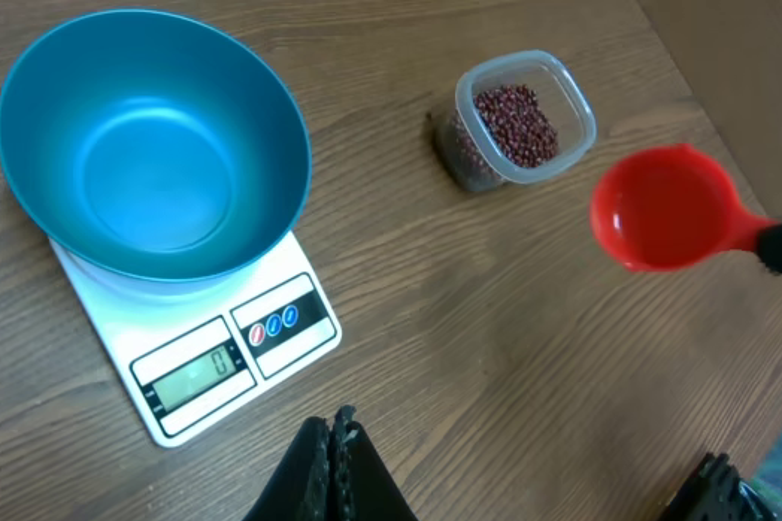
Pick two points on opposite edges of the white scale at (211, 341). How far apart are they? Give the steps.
Actual size ≈ 14.9 cm
Opposite edges: (106, 348), (300, 248)
Size in pixels = √((300 - 106)² + (348 - 248)²) = 218 px
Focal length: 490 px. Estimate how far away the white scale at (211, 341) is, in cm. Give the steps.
Depth = focal length · actual size / size in pixels = 490 · 14.9 / 218 = 33.5 cm
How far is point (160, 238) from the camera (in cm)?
31.3
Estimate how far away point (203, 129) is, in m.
0.340
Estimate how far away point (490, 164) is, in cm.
42.5
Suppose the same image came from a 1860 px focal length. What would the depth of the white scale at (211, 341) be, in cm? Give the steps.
Depth = focal length · actual size / size in pixels = 1860 · 14.9 / 218 = 127.1 cm
